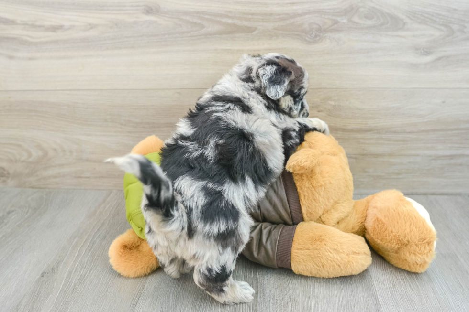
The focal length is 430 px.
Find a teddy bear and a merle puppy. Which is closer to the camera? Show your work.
Teddy bear: at (305, 220), depth ≈ 61.4 cm
Merle puppy: at (223, 170), depth ≈ 54.3 cm
Compare the depths: 54.3 < 61.4
Answer: merle puppy
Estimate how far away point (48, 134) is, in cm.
81.6
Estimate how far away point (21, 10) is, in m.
0.735
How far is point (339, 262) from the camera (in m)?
0.578
